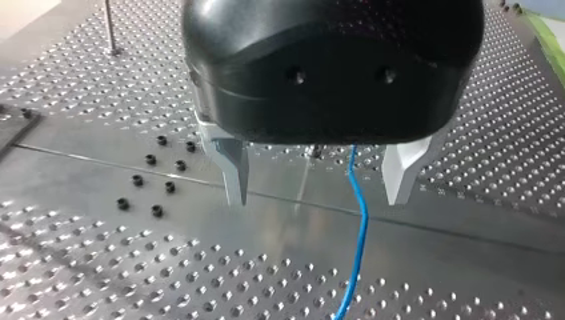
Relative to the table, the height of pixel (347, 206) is 0 millimeters.
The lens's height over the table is 283 millimeters.
